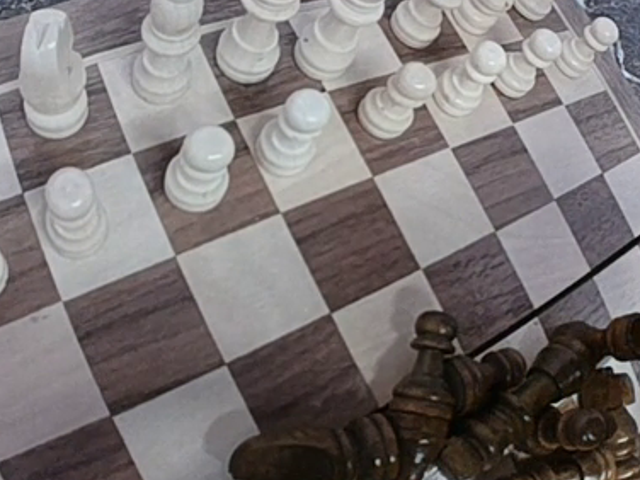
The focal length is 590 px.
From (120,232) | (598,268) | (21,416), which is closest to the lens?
(21,416)

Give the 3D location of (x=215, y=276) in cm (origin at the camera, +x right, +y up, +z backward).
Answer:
(-2.6, -0.9, -14.5)

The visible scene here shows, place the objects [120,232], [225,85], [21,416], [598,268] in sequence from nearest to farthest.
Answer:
[21,416] → [120,232] → [225,85] → [598,268]

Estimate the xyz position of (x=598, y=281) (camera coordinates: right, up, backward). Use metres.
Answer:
(0.096, -0.015, -0.186)

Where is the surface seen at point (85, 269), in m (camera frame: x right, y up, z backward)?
(-0.057, -0.007, -0.135)

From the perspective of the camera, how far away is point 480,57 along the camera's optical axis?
0.163 meters

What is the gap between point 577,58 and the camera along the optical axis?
0.204m

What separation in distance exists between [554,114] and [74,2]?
0.169m

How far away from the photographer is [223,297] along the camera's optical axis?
0.144m

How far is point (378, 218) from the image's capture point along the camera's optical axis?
16.5cm

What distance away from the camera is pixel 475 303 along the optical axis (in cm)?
16.7

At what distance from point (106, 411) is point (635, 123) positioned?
223 mm

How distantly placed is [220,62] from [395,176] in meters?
0.061

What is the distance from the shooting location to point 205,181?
13.8cm

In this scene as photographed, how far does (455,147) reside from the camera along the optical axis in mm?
182

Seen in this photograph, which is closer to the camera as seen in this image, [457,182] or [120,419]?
[120,419]

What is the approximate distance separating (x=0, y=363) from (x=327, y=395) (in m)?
0.081

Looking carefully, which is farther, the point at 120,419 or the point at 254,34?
the point at 254,34

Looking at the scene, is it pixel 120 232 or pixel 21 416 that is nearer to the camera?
pixel 21 416

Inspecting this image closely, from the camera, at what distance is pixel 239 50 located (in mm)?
153

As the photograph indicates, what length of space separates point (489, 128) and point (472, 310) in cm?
6.3

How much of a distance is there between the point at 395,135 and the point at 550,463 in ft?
0.352

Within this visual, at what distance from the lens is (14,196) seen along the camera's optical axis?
133 millimetres
